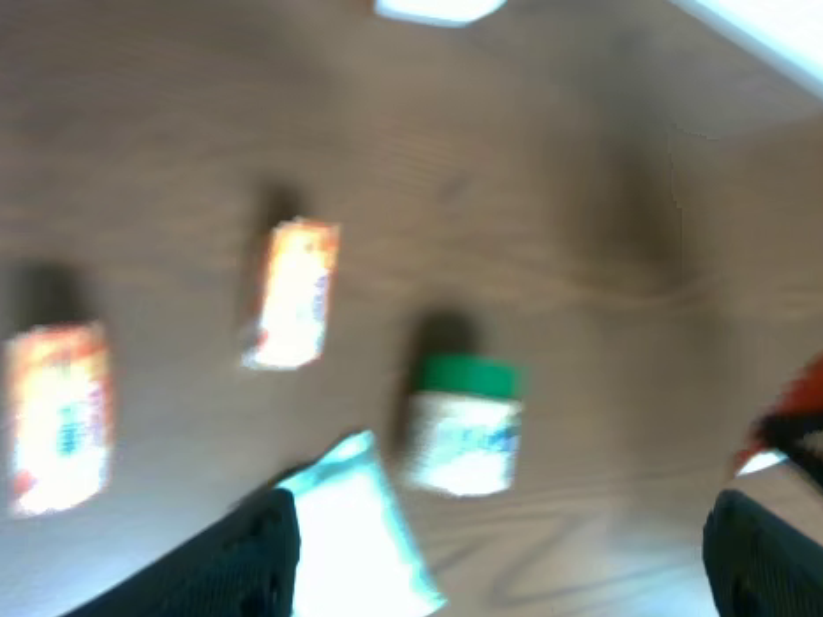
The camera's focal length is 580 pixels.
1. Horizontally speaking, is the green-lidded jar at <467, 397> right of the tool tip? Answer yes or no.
No.
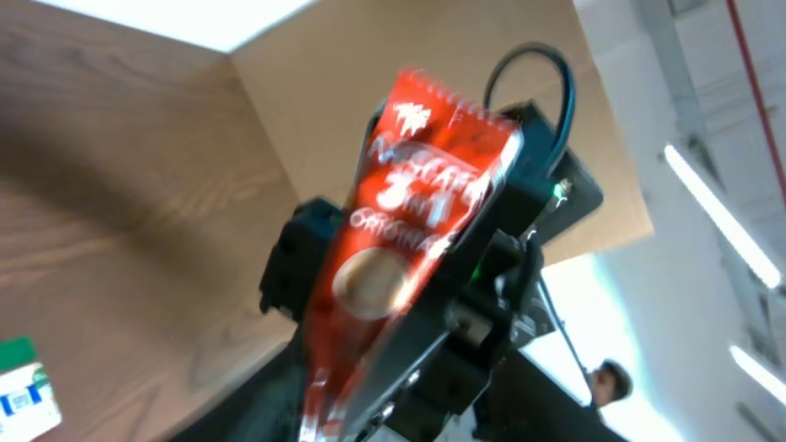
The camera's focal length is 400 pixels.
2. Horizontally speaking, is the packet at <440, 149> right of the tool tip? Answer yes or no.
Yes.
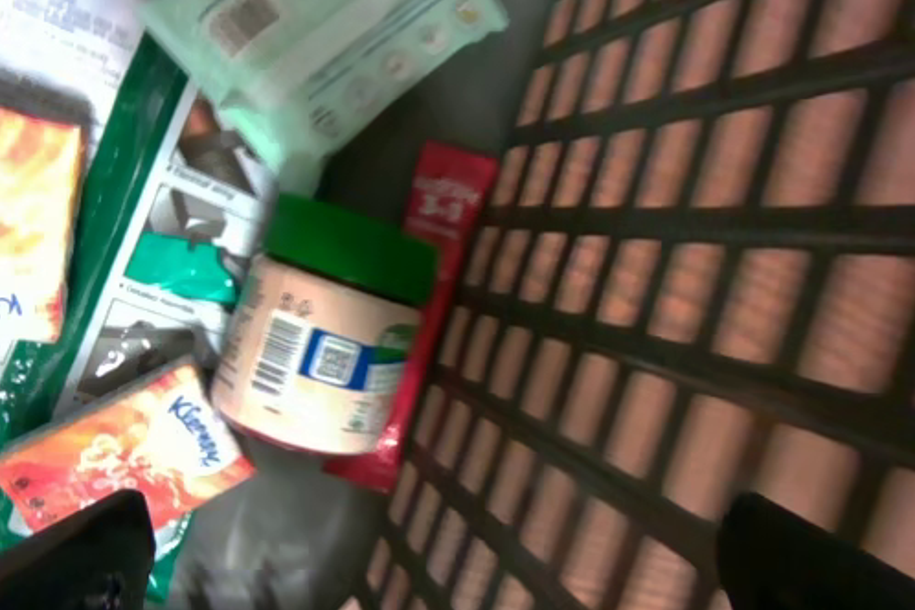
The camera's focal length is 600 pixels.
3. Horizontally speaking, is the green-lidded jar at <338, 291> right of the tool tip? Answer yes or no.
No.
